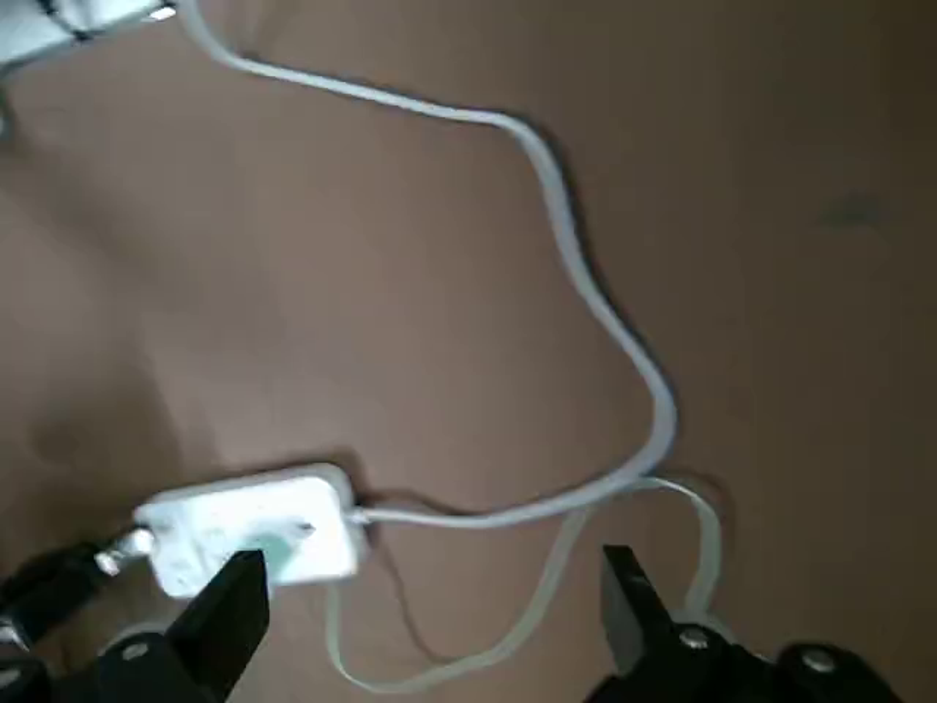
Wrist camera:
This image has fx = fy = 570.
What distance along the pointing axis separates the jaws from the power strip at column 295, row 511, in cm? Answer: Around 28.0 cm to go.
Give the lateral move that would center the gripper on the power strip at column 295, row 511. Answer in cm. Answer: From here, 13.1 cm left.
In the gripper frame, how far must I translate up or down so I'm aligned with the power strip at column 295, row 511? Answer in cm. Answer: You'd move 10.3 cm down.
